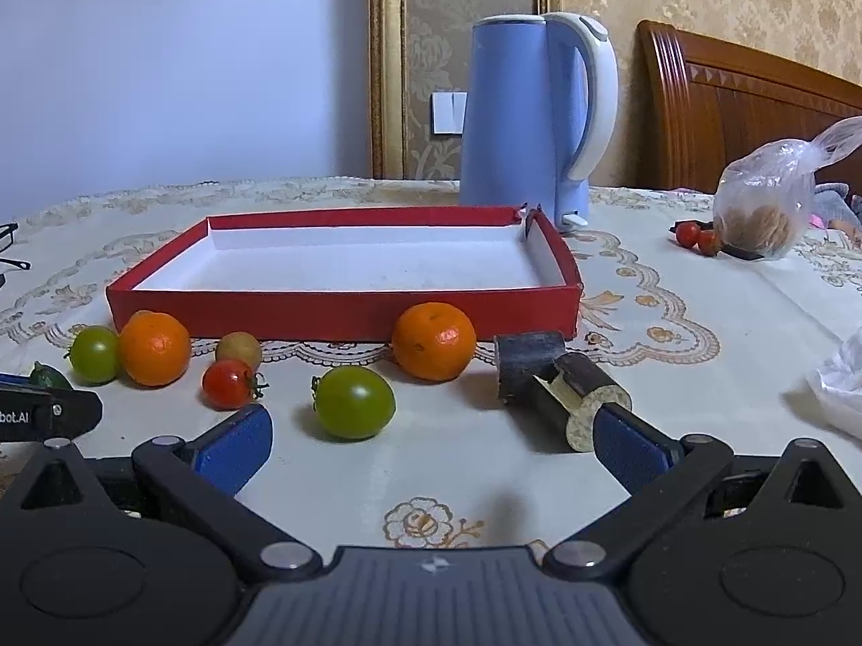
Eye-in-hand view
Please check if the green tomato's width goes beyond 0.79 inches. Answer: yes
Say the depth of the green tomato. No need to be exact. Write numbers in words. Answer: eight inches
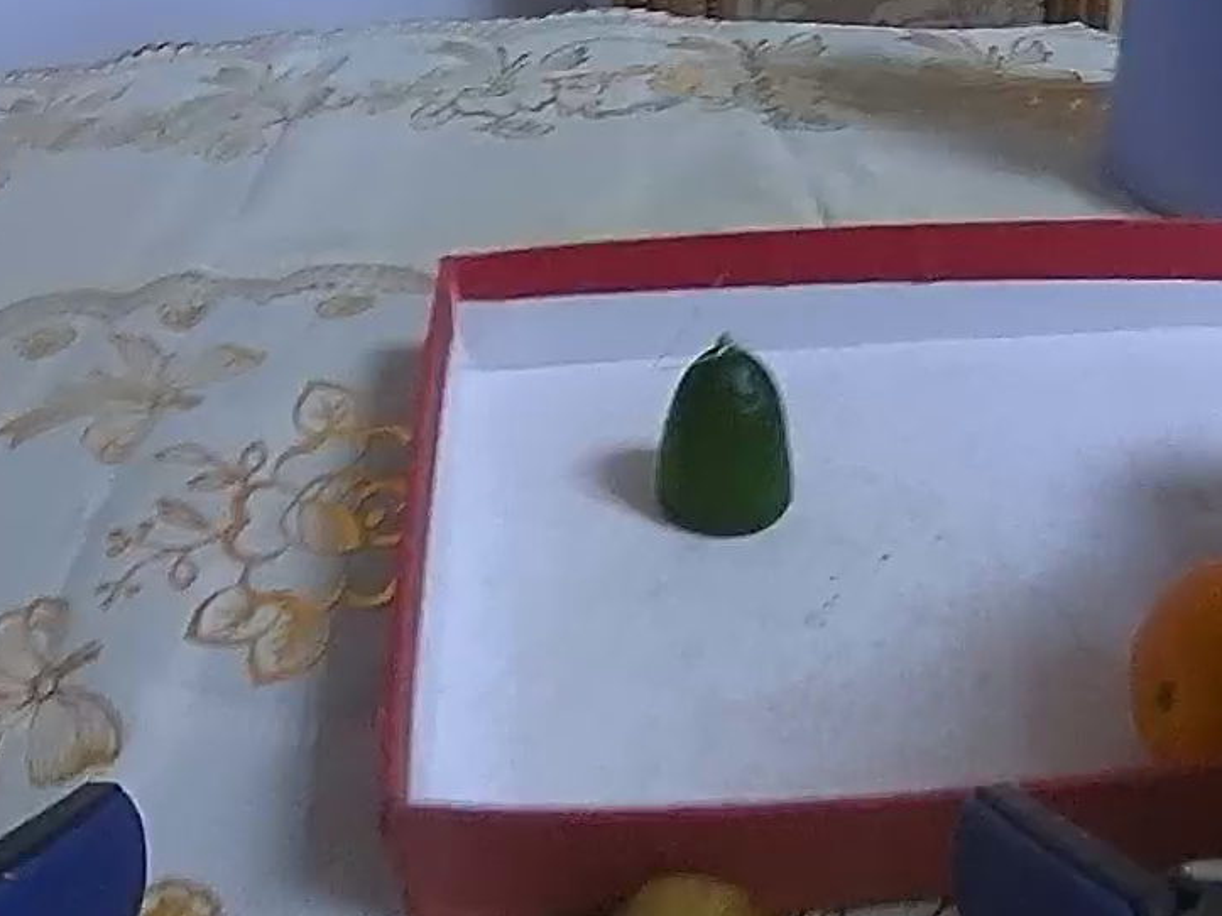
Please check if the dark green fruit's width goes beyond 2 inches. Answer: no
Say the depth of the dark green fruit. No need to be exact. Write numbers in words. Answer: eleven inches
